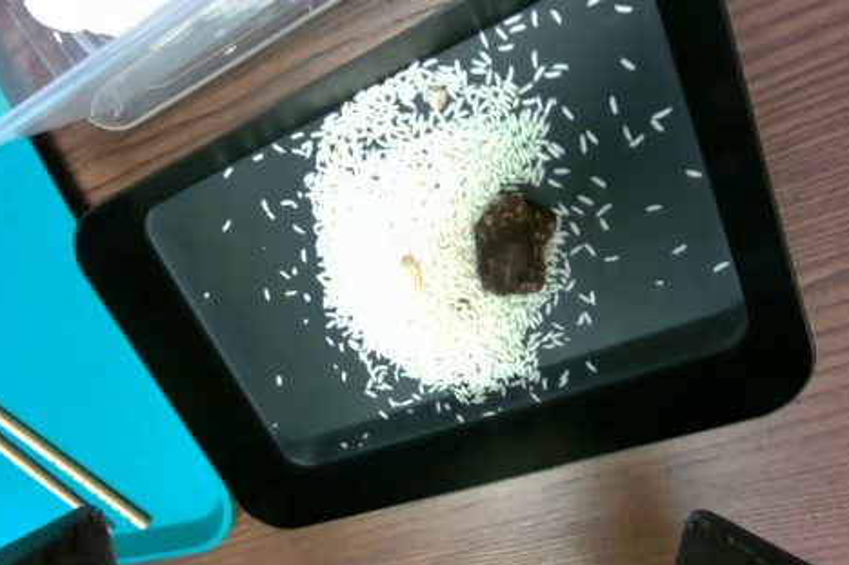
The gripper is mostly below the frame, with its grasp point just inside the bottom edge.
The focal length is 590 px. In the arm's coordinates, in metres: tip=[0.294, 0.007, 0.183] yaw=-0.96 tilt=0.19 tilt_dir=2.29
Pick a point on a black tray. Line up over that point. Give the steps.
Black tray: pixel (709, 362)
Where the gripper would land: (472, 226)
Error right in the picture: about 0.109 m
Error up in the picture: about -0.057 m
Picture right, in the arm's axes = (cos(yaw), sin(yaw)) = (cos(-0.96), sin(-0.96)) = (0.574, -0.819)
Picture up, in the arm's axes = (-sin(yaw), cos(yaw)) = (0.819, 0.574)
Move = error right * picture right + error up * picture up = 0.109 * (0.574, -0.819) + (-0.057) * (0.819, 0.574) = (0.016, -0.122) m
Goal = tip + move = (0.294, 0.007) + (0.016, -0.122) = (0.310, -0.115) m
Distance to move = sqrt(0.016^2 + (-0.122)^2) = 0.123 m
Lined up before moving (within 0.02 m)? 0.123 >= 0.02, so no
